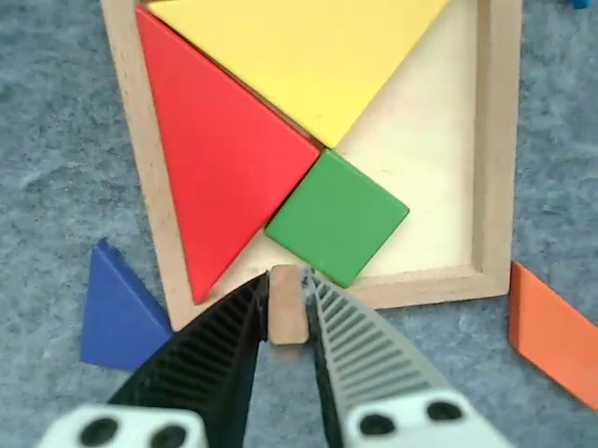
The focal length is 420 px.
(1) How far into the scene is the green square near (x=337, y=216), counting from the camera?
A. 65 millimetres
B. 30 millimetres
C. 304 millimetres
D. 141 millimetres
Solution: D. 141 millimetres
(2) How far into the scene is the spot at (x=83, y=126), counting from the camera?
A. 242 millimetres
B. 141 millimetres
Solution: B. 141 millimetres
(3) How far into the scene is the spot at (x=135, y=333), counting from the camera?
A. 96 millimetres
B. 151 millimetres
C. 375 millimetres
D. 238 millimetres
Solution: B. 151 millimetres
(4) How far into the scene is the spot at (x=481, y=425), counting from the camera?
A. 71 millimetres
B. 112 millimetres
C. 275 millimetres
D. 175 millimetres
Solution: A. 71 millimetres
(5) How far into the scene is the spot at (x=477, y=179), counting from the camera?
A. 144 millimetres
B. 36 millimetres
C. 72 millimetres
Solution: A. 144 millimetres
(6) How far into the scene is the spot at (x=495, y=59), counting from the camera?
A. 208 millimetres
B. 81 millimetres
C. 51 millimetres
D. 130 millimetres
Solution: D. 130 millimetres
